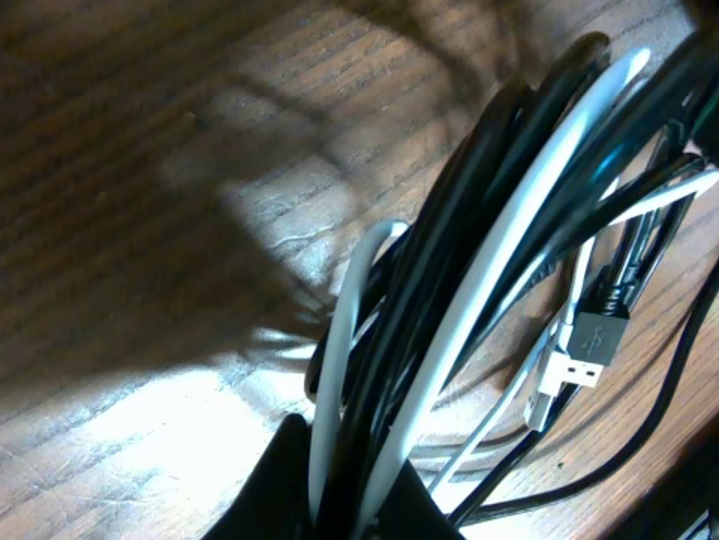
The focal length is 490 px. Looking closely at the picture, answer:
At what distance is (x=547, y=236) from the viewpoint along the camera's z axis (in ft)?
0.246

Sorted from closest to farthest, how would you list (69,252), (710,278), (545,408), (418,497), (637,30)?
(418,497), (69,252), (637,30), (545,408), (710,278)

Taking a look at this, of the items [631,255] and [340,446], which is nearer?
[340,446]

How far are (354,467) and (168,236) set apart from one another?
0.180ft

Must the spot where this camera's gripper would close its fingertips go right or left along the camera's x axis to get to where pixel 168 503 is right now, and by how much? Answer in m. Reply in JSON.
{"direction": "left", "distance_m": 0.041}

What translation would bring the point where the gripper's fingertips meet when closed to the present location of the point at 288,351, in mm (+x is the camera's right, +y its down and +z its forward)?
(-12, -14, 21)

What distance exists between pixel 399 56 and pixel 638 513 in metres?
0.257

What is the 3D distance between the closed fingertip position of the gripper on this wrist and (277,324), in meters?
0.030

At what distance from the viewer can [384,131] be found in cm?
10.8

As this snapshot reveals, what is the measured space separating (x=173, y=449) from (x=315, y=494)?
0.177 feet

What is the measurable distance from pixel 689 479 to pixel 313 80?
0.898 ft

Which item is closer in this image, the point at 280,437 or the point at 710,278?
the point at 280,437

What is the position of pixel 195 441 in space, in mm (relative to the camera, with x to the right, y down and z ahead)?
(-39, 40, 112)

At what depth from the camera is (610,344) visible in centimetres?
15.3

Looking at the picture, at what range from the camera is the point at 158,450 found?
108 mm

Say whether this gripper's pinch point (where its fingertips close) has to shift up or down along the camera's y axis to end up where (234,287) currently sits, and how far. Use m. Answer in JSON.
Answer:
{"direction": "up", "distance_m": 0.030}

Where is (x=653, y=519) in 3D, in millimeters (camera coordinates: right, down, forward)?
(145, 123, 244)

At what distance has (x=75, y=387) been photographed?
0.094 meters

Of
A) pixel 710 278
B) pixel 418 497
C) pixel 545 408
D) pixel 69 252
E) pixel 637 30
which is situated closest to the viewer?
pixel 418 497

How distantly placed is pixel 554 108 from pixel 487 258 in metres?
0.027

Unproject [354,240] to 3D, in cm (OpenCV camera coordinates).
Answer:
(-0.1, -0.7, 11.4)

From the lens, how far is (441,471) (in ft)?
0.528

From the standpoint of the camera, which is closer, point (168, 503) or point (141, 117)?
point (141, 117)

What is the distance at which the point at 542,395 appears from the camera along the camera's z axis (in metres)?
0.160

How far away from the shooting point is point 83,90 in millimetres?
78

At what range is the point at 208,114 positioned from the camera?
3.49 inches
